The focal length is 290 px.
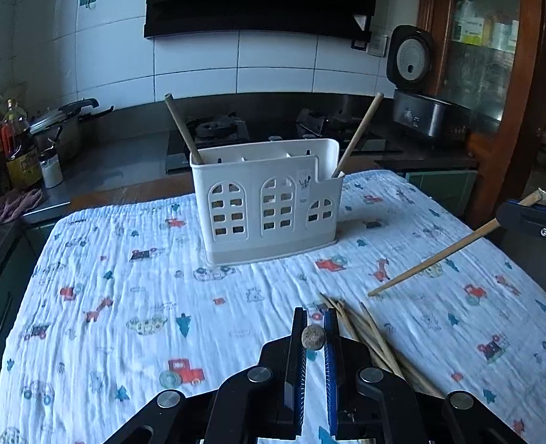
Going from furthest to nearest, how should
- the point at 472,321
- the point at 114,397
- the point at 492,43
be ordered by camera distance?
the point at 492,43 > the point at 472,321 > the point at 114,397

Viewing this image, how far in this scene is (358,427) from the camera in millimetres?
58

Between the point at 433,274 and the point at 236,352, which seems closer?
the point at 236,352

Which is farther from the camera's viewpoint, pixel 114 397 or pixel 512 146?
pixel 512 146

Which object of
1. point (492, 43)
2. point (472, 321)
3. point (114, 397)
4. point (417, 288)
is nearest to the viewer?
point (114, 397)

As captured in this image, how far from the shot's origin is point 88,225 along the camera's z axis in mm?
477

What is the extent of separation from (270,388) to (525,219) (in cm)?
17.8

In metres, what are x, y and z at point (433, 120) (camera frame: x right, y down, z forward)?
(0.578, -0.390, 0.923)

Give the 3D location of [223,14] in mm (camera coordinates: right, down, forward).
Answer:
(-209, -754, 863)

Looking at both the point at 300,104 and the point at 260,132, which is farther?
the point at 300,104

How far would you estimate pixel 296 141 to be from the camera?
1.285ft

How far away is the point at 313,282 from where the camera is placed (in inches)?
13.97

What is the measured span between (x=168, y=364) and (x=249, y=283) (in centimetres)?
14.5

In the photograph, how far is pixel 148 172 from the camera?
0.71 m

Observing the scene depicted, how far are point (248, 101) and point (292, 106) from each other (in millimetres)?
192

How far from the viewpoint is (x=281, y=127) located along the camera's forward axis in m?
1.08

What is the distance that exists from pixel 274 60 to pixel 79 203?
2.961ft

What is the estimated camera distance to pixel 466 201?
100.0cm

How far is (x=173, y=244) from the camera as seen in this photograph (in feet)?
1.40

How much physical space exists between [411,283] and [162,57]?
1.11m

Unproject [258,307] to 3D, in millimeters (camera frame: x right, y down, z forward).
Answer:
(-18, 96, 323)

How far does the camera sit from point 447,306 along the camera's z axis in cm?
31.0

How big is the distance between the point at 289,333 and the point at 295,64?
1121 mm
